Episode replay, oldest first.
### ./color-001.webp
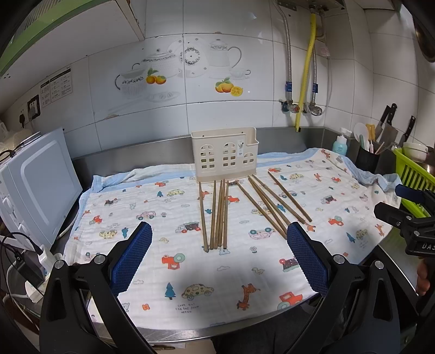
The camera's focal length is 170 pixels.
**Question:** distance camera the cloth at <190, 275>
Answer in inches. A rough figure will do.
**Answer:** 10 in

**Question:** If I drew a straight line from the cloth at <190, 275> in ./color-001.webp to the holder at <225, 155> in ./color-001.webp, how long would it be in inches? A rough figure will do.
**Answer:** 13 in

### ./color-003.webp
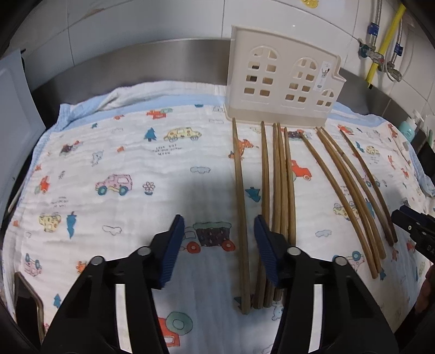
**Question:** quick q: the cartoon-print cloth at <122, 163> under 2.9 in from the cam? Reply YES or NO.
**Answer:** NO

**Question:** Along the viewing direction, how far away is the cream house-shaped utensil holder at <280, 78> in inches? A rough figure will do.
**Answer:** 7 in

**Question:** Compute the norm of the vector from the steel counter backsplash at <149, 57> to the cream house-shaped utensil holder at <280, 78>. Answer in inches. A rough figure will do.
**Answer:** 9 in

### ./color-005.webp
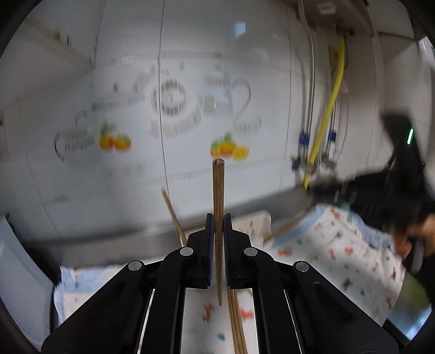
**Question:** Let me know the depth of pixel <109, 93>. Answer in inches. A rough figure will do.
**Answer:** 9 in

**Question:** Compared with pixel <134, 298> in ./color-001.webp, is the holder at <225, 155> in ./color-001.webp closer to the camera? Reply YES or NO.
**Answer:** NO

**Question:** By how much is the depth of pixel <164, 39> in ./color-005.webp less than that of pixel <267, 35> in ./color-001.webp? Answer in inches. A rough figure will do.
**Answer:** 9 in

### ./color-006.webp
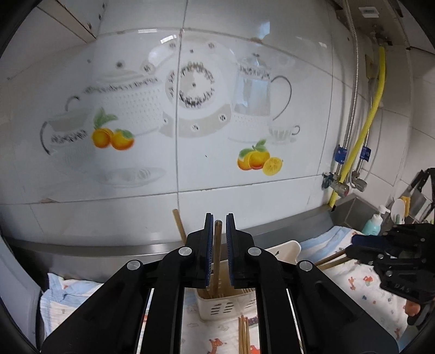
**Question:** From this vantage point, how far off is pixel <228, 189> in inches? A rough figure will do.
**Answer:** 12 in

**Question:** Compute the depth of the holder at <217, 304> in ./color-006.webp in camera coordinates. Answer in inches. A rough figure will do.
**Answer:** 7 in

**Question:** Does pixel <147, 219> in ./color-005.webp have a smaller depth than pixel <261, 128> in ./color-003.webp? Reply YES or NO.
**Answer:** NO

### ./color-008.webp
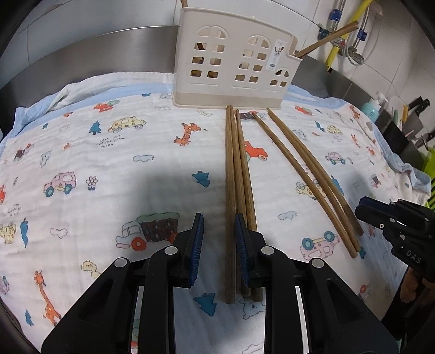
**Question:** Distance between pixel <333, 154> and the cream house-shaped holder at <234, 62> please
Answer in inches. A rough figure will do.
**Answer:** 8 in

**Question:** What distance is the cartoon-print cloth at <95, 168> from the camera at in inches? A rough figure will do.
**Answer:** 5 in

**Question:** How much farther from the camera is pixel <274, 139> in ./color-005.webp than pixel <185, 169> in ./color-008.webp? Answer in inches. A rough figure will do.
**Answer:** 10 in

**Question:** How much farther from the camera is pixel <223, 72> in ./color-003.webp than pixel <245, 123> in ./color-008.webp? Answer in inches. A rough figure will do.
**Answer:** 2 in

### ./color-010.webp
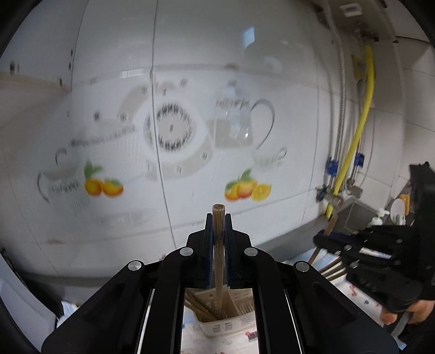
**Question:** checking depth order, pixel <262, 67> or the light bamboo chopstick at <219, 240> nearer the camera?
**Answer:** the light bamboo chopstick at <219, 240>

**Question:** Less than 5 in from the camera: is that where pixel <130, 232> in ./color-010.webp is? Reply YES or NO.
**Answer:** NO

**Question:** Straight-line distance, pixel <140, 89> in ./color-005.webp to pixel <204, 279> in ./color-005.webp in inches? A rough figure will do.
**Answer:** 12 in

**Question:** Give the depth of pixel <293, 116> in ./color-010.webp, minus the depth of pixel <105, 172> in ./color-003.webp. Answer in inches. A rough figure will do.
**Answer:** 4 in

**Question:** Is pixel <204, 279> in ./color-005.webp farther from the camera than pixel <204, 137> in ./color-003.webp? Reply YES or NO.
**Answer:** NO

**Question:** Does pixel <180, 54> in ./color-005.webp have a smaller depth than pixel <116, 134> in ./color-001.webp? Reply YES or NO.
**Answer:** YES

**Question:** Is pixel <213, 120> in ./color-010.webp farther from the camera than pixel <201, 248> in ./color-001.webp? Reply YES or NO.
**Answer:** NO

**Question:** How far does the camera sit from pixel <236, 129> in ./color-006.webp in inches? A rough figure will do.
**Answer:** 10 in

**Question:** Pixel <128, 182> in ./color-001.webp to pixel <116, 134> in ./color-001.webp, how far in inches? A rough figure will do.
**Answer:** 7 in

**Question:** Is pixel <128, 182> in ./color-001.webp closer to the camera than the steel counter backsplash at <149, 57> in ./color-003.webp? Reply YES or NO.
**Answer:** NO

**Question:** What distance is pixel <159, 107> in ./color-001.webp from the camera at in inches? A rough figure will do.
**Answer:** 19 in

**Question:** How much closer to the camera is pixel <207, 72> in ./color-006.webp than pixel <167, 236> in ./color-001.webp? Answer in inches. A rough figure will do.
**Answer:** 5 in

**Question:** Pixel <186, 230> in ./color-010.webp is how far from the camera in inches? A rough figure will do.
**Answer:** 11 in

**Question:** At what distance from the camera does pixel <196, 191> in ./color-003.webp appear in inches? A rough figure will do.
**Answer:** 7 in

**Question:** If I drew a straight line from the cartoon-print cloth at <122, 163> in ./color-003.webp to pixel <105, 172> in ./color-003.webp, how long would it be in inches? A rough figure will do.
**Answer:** 1 in

